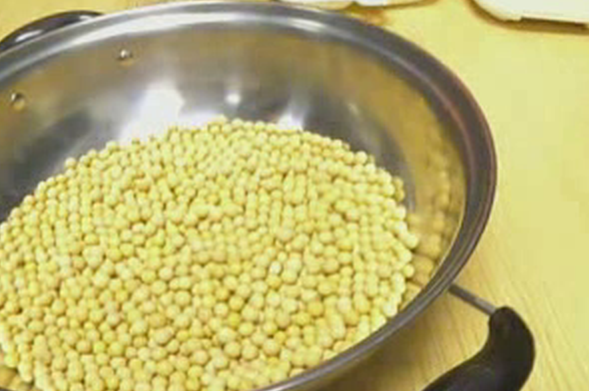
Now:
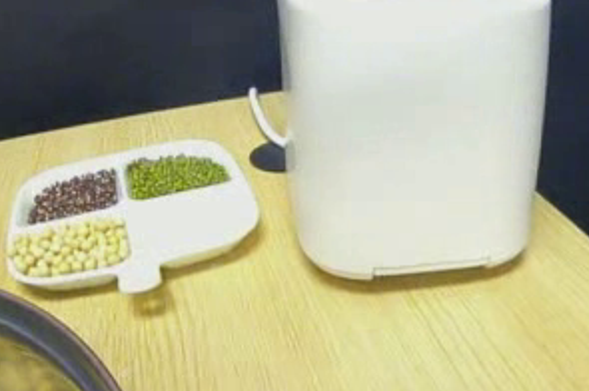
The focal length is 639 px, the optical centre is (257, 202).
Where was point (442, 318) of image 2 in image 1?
[559, 51]
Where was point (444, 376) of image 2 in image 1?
[563, 75]
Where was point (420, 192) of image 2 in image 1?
out of view
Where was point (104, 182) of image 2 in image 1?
out of view
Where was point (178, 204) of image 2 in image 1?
out of view
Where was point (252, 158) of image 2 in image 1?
out of view
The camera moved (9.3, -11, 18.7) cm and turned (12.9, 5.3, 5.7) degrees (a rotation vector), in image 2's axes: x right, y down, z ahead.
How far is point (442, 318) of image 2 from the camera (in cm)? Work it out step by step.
In image 1: (559, 51)
Lens distortion: too large to triangulate
Estimated depth ~ 29.0 cm
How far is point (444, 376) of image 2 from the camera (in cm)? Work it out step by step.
In image 1: (563, 75)
Lens distortion: too large to triangulate
Estimated depth ~ 25.6 cm
